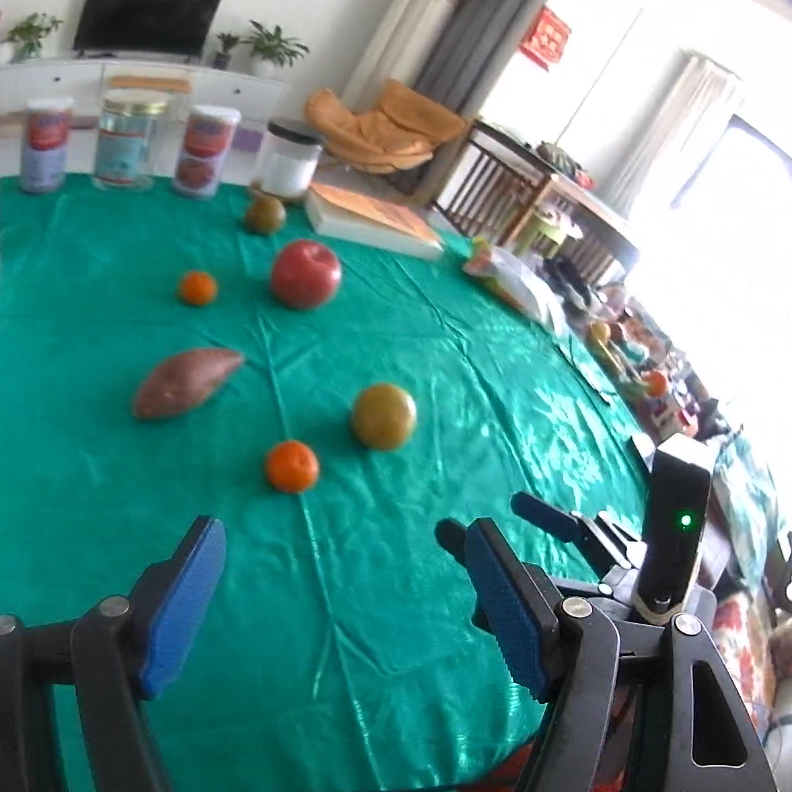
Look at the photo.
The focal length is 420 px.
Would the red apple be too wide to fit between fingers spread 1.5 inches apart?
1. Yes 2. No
1
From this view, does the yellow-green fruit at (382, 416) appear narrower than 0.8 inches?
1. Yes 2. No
2
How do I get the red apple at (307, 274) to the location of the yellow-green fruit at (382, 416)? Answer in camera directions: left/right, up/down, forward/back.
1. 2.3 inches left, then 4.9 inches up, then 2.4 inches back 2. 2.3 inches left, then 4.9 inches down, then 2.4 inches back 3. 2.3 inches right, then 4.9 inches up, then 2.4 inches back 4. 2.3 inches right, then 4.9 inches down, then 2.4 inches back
4
